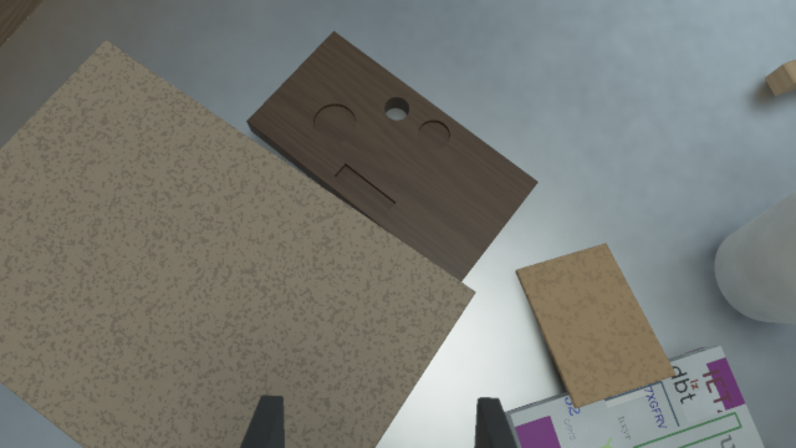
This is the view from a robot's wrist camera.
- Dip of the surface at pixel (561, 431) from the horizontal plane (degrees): 0
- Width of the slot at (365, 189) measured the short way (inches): 0.4
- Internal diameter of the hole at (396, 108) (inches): 0.6
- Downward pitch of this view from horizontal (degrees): 75
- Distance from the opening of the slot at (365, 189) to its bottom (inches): 0.2
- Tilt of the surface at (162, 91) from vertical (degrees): 90
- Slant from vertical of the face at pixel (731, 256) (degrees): 8
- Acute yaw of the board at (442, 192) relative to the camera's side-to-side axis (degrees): 38
